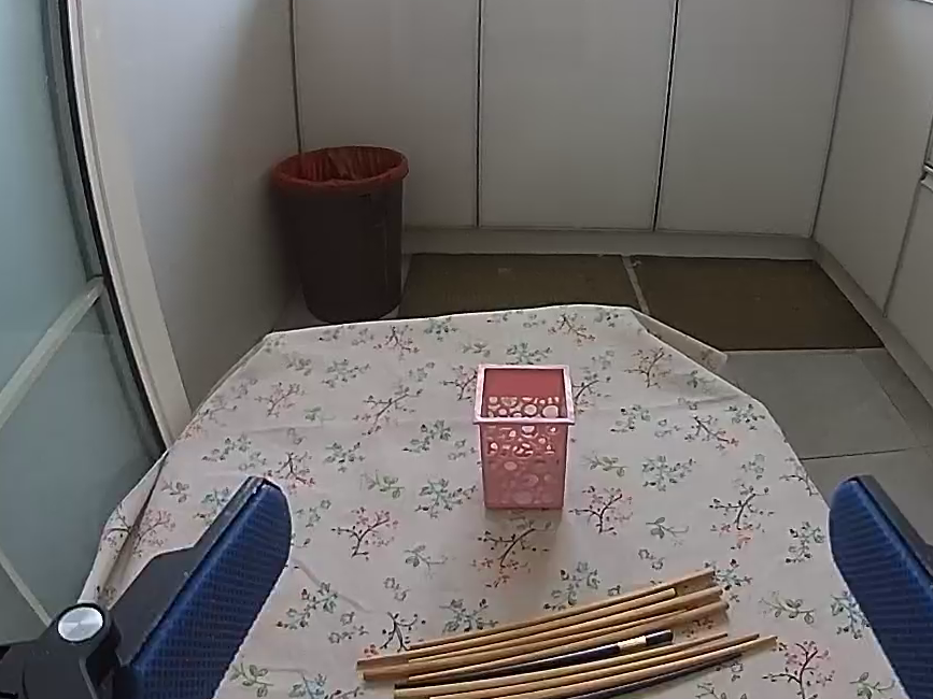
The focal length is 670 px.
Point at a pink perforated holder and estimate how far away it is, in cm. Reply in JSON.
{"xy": [524, 424], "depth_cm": 49.6}
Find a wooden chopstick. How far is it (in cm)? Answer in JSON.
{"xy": [686, 584], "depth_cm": 47.7}
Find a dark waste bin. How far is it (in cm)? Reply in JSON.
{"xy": [339, 196], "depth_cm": 111.7}
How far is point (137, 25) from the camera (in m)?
0.642
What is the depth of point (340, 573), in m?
0.468
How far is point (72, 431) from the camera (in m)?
0.436
